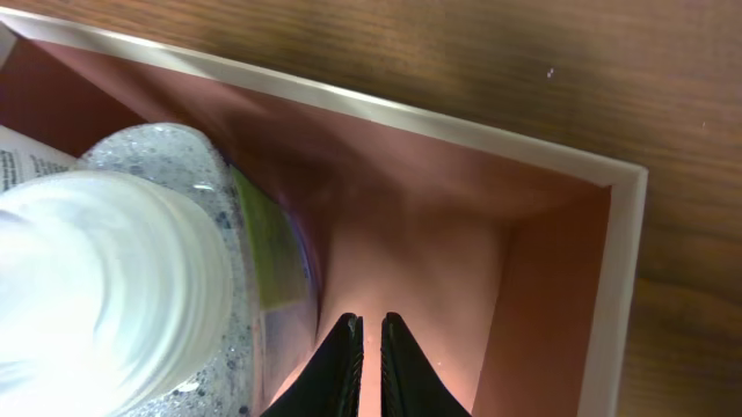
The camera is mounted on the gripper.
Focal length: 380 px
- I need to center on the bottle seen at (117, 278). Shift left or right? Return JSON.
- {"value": "left"}
